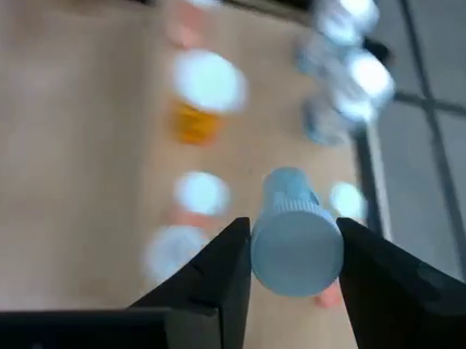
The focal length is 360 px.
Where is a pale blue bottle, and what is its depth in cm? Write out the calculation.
Pixel: (296, 248)
Endpoints: (252, 231), (339, 231)
Size in pixels = 339 - 252 = 87 px
Real size ≈ 2.3 cm
Distance = focal length * real size / size in pixels = 360 * 2.3 / 87 = 9.5 cm
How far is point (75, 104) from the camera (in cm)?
31.5
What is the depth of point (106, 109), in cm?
32.4
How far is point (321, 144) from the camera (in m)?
0.33
